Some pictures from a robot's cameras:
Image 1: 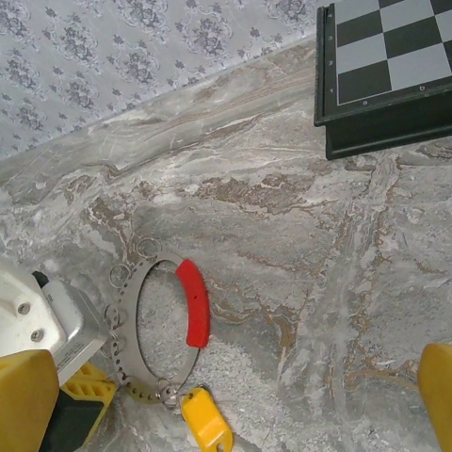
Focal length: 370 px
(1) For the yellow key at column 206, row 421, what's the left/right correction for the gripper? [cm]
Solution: 1.8 to the left
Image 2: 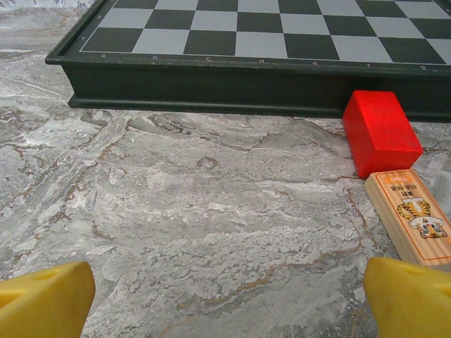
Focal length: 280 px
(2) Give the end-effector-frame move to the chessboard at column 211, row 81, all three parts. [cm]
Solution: 1.2 to the left, 4.3 up and 15.0 forward
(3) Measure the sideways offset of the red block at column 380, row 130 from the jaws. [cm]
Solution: 9.9 to the right
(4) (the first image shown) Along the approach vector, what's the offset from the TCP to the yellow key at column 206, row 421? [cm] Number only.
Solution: 9.0
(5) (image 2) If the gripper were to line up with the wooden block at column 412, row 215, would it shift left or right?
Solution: right
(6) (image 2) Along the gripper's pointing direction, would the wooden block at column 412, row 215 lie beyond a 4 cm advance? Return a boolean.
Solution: true
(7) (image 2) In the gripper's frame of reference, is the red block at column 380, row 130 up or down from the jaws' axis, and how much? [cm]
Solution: 1.9 up
